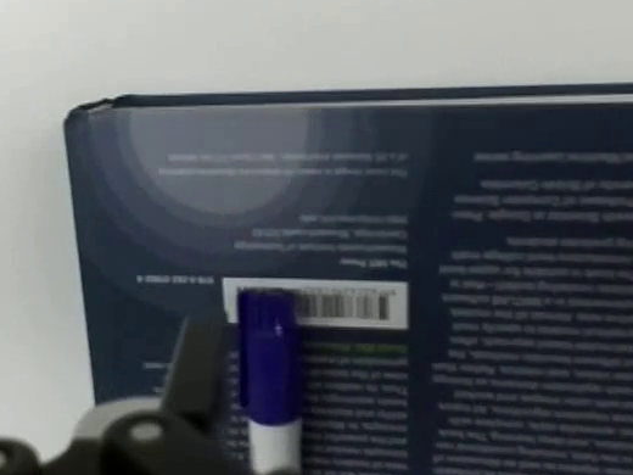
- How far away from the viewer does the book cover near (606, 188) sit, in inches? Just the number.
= 9
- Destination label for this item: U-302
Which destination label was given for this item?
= The destination label given is U-302.
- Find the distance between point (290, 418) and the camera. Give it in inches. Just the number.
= 10
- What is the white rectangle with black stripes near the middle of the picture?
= A barcode label
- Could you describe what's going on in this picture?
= A dark blue book lies on a pale surface with its printed back cover showing upside down. A marker with a blue cap and white body rests on it, partly over the barcode. Dark parts of what is probably a gripper show at the lower left.
